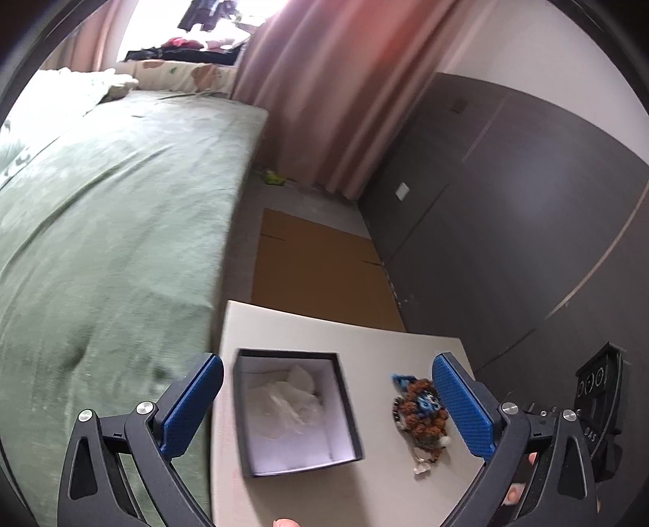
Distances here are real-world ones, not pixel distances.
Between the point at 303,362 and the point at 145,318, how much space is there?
188 mm

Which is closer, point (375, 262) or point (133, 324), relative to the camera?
point (133, 324)

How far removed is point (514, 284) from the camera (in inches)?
24.97

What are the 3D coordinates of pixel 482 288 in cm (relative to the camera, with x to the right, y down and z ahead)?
(54.6, 2.2, 75.6)

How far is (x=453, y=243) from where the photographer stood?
3.004 ft

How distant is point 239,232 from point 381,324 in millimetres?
749

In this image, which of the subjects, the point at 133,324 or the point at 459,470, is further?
the point at 459,470

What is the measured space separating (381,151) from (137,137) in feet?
4.462

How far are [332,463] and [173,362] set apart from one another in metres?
0.185

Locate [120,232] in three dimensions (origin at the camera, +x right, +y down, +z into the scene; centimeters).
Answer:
(-31.5, -7.6, 28.1)

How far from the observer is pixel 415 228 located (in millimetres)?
1155

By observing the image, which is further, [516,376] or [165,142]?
[516,376]

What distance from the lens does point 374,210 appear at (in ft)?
5.039

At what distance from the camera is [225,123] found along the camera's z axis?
0.773 m

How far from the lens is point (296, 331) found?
318 millimetres

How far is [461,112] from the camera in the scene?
35.50 inches

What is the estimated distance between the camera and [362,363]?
0.328 meters

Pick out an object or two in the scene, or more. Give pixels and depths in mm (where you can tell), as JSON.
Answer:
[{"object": "green bed", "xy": [106, 227]}, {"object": "pale table", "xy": [325, 328], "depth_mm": 342}, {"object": "crumpled clear plastic bag", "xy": [289, 399]}, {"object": "brown beaded bracelet", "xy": [422, 414]}]
